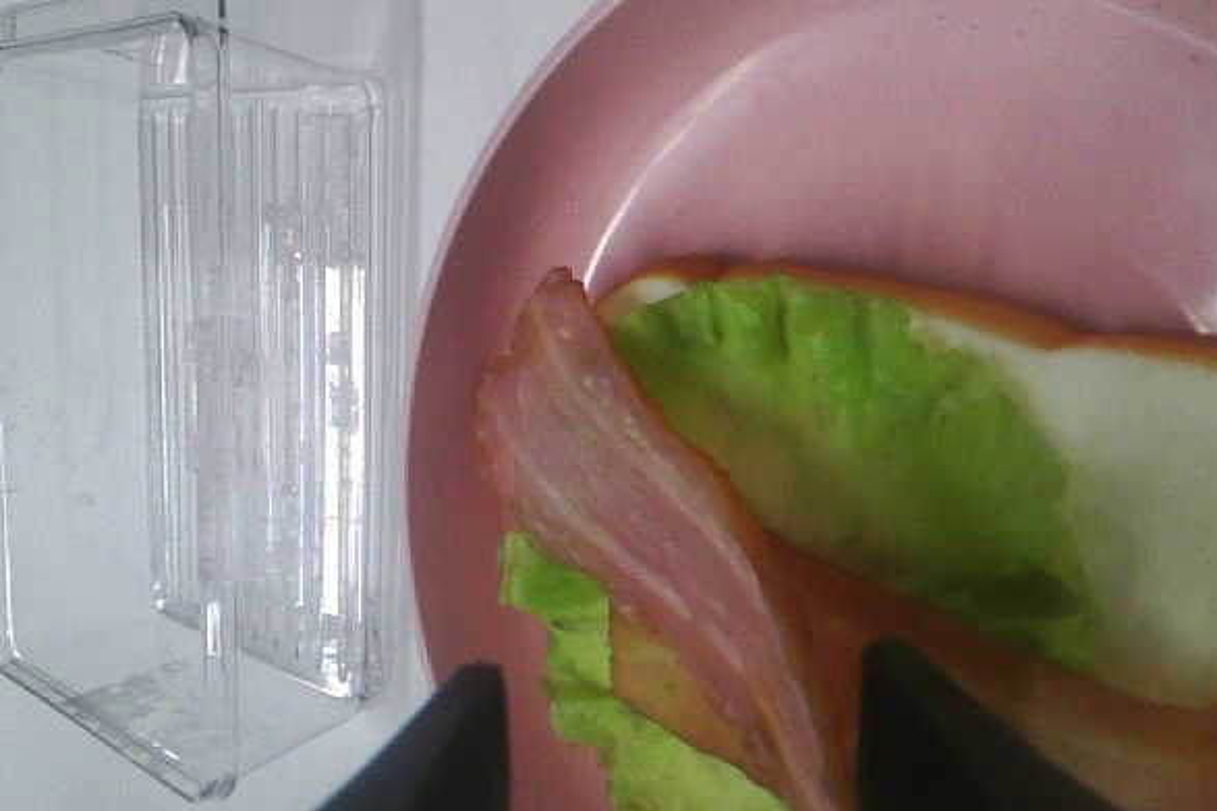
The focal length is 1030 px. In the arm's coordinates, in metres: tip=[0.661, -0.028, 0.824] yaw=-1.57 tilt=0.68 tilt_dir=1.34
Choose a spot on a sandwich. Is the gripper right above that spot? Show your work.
Sandwich: pixel (761, 467)
Going straight down, the gripper lands at: (853, 613)
Gap right in the picture ≈ -0.023 m
Gap up in the picture ≈ 0.018 m
Picture right, in the arm's axes = (cos(yaw), sin(yaw)) = (cos(-1.57), sin(-1.57)) = (0.001, -1.000)
Picture up, in the arm's axes = (-sin(yaw), cos(yaw)) = (1.000, 0.001)
Move = gap right × picture right + gap up × picture up = -0.023 × (0.001, -1.000) + 0.018 × (1.000, 0.001) = (0.018, 0.023) m
Goal = tip + move = (0.661, -0.028) + (0.018, 0.023) = (0.679, -0.005) m
Length of the move = √(0.018² + 0.023²) = 0.029 m
Lined up (within 0.02 m)? 0.029 ≥ 0.02, so no
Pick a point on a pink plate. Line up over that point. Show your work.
Pink plate: pixel (1099, 164)
Going straight down, the gripper lands at: (853, 613)
Gap right in the picture ≈ 0.019 m
Gap up in the picture ≈ 0.067 m
Picture right, in the arm's axes = (cos(yaw), sin(yaw)) = (cos(-1.57), sin(-1.57)) = (0.001, -1.000)
Picture up, in the arm's axes = (-sin(yaw), cos(yaw)) = (1.000, 0.001)
Move = gap right × picture right + gap up × picture up = 0.019 × (0.001, -1.000) + 0.067 × (1.000, 0.001) = (0.067, -0.019) m
Goal = tip + move = (0.661, -0.028) + (0.067, -0.019) = (0.728, -0.047) m
Length of the move = √(0.067² + (-0.019)²) = 0.070 m
Lined up already (within 0.02 m)? 0.070 ≥ 0.02, so no
